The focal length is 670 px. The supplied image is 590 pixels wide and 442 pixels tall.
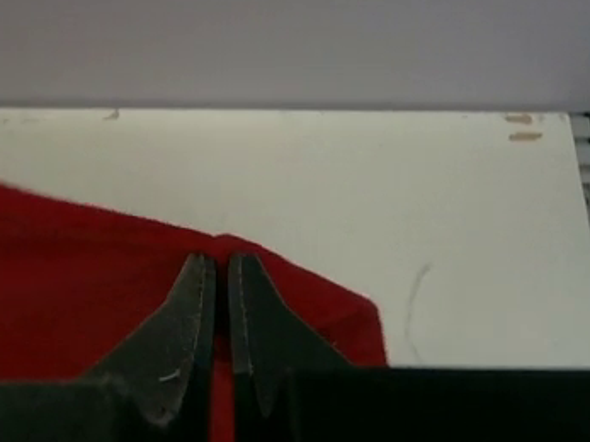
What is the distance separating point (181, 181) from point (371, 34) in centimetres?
22.4

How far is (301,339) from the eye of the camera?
94 millimetres

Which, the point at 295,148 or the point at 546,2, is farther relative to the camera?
the point at 295,148

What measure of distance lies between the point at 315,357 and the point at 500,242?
57.4 cm

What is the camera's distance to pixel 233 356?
0.294 feet

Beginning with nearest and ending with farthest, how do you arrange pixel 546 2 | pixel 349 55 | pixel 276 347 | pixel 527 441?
pixel 527 441, pixel 276 347, pixel 546 2, pixel 349 55

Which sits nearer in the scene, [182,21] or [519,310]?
[182,21]

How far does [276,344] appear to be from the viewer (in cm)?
9.2

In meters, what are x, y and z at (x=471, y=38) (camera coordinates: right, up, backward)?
(0.149, 0.155, -0.570)

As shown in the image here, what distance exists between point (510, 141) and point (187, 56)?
32.2 centimetres

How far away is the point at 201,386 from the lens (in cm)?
8.0

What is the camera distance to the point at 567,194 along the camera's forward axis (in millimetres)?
650

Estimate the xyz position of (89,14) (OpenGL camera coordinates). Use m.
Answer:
(-0.171, 0.171, -0.529)

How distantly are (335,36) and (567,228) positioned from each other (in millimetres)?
278

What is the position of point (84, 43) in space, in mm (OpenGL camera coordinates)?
(-188, 158, -570)

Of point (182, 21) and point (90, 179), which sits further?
point (90, 179)

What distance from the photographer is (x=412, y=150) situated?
2.159ft

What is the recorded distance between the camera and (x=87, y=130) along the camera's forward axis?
64.9 cm

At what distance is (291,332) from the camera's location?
96mm

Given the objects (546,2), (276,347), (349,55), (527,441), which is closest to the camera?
(527,441)

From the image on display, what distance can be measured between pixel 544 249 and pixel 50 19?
483 mm

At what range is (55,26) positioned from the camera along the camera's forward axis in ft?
1.785

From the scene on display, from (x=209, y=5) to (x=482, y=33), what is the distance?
22.8 centimetres
